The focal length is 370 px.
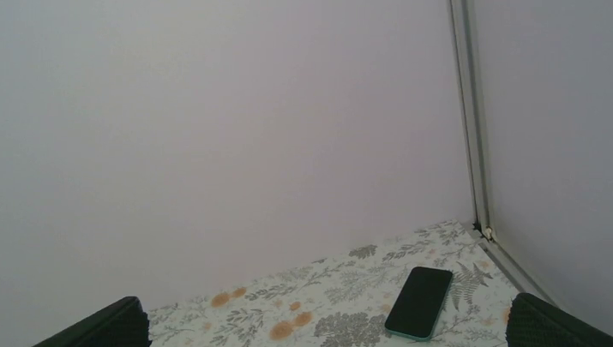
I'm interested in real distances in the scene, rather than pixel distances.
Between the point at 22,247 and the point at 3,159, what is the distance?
0.174m

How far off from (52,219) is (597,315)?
86.0cm

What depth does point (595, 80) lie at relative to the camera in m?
0.353

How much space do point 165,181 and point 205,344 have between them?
0.293 meters

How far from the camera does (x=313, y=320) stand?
1.984ft

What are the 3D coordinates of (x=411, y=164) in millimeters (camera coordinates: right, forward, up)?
(194, 676, 17)

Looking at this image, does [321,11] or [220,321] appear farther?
[220,321]

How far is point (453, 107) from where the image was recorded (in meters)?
0.639

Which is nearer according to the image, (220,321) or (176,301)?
(220,321)

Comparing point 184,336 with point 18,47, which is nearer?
point 18,47

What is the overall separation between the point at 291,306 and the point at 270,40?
1.474ft

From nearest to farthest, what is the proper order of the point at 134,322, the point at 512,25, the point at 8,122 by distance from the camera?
the point at 134,322 < the point at 512,25 < the point at 8,122

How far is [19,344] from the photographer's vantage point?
0.773 metres

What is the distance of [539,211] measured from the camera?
515 millimetres

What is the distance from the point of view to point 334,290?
0.654 metres

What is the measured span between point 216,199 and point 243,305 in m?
0.208

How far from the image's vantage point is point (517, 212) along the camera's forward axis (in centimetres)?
58.3

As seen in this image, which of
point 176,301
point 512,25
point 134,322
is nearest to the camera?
point 134,322

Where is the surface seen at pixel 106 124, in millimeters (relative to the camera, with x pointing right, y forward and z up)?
(-323, 612, 79)

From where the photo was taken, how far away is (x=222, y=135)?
63.1 centimetres

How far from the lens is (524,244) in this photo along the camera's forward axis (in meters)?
0.582

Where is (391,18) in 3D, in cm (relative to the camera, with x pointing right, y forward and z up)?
(13.3, 57.6, 24.1)

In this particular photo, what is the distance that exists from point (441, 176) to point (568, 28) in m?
0.359
